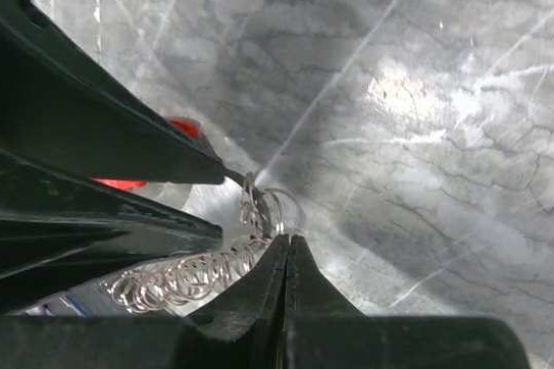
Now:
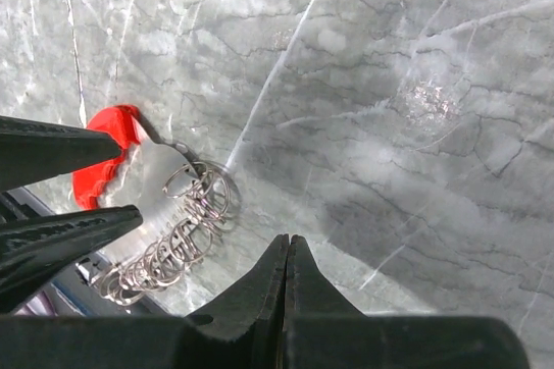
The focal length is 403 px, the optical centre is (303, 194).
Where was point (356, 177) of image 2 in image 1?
[401, 201]
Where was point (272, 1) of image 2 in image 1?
[332, 23]
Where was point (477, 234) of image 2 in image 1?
[521, 264]
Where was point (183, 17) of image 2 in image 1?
[228, 27]
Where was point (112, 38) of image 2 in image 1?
[144, 39]
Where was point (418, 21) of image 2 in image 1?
[486, 60]
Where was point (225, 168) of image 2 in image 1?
[258, 180]
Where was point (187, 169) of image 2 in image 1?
hidden
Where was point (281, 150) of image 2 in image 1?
[322, 167]
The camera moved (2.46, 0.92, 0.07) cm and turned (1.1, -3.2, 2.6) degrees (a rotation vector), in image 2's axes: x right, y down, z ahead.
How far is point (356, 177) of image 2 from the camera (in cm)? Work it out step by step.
Same point in image 1: (401, 201)
Lens distortion: small
Without the rotation = (401, 201) rotated by (-1.1, 3.2, -2.6) degrees = (426, 204)
Parallax in x = 426 - 356 = 70 px
Pixels from centre = 426 - 303 = 123 px
Depth = (focal length * move right - pixels from centre * move ahead) / parallax = (403 * 2.46 - 123 * 0.07) / 70 = (991.38 - 8.61) / 70 = 982.77 / 70 = 14.0 cm
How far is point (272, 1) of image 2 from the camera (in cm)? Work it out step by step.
Same point in image 1: (332, 23)
Lens distortion: small
Without the rotation = (332, 23) rotated by (-1.1, 3.2, -2.6) degrees = (347, 30)
Parallax in x = 347 - 272 = 75 px
Pixels from centre = 347 - 303 = 44 px
Depth = (focal length * move right - pixels from centre * move ahead) / parallax = (403 * 2.46 - 44 * 0.07) / 75 = (991.38 - 3.08) / 75 = 988.3 / 75 = 13.2 cm
